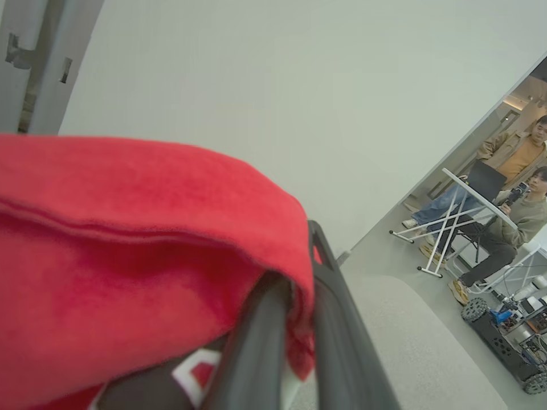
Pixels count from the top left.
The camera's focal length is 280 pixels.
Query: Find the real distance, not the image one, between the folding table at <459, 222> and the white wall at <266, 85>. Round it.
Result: Roughly 2.45 m in a straight line.
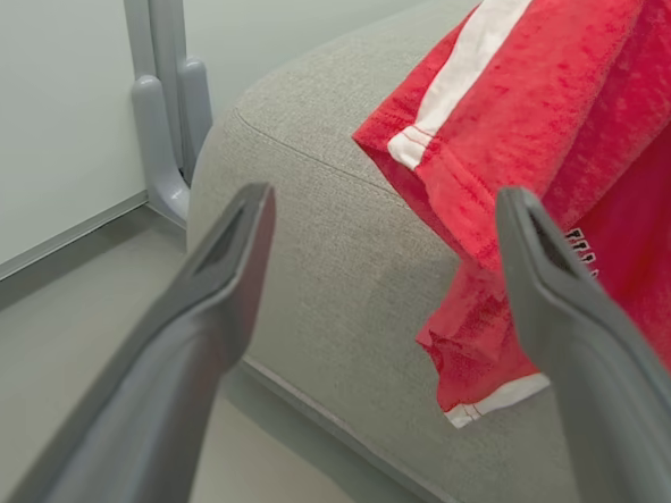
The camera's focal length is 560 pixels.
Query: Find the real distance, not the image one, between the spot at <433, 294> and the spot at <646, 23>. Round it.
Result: Roughly 0.21 m in a straight line.
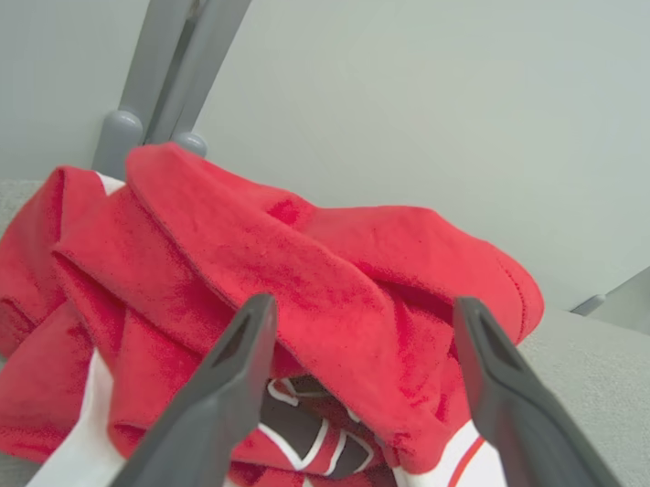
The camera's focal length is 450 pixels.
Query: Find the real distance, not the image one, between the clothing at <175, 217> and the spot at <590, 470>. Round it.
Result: Roughly 0.11 m in a straight line.
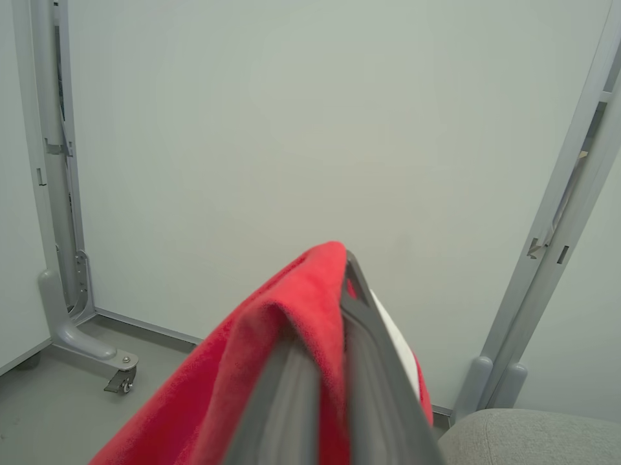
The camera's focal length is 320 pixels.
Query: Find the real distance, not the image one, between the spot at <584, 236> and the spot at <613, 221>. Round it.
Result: Roughly 0.05 m in a straight line.
